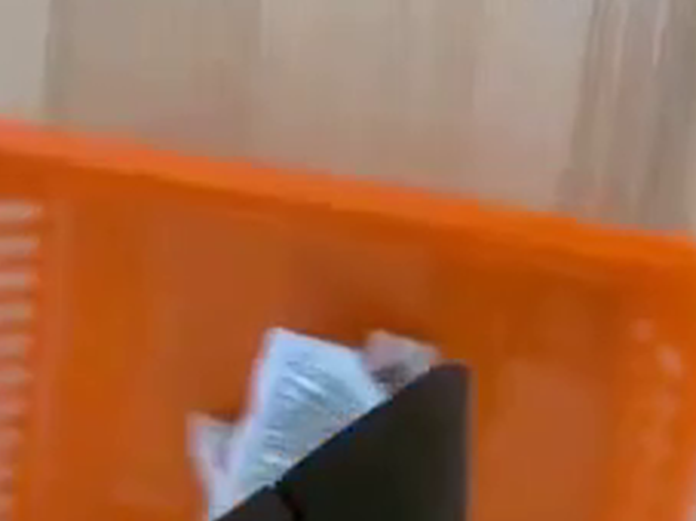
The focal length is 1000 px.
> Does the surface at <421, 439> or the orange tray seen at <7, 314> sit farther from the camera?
The orange tray seen at <7, 314> is more distant.
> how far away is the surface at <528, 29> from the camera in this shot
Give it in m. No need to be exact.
Depth: 0.20m.
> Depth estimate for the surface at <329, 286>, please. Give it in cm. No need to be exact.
Maybe 21cm.
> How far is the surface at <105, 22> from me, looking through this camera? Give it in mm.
Somewhere near 223mm.
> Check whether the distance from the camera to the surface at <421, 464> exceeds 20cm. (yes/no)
No
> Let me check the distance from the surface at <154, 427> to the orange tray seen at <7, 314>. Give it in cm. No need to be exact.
4cm
